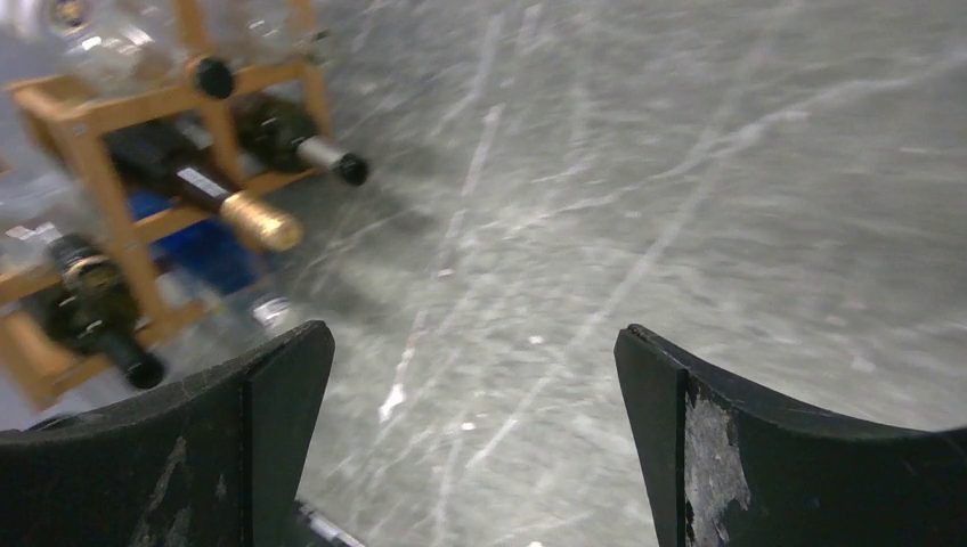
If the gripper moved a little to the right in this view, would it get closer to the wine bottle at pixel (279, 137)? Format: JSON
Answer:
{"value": "no"}
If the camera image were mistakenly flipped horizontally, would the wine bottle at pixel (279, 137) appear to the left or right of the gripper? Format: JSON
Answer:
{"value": "right"}
